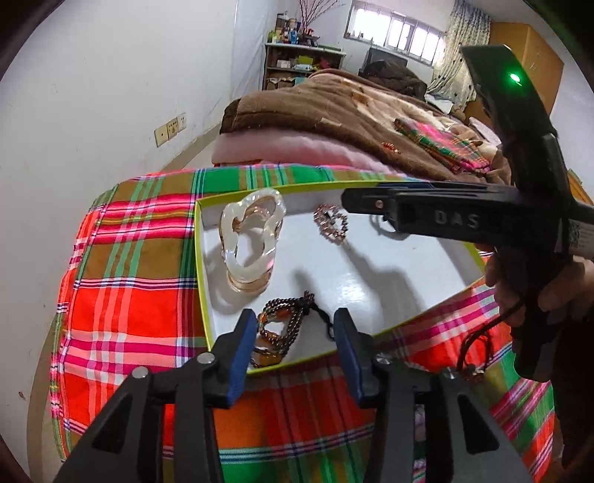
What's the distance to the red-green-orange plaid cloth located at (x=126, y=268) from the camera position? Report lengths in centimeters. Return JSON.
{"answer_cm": 16.7}

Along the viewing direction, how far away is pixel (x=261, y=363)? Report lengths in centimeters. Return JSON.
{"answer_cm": 13.9}

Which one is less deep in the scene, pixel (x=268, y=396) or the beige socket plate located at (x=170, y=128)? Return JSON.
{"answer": "pixel (x=268, y=396)"}

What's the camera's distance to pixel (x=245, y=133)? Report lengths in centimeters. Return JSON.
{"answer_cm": 39.6}

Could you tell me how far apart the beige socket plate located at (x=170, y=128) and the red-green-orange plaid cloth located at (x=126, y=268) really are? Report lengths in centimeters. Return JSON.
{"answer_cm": 107.3}

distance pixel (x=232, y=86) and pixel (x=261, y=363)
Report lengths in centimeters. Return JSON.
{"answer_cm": 179.1}

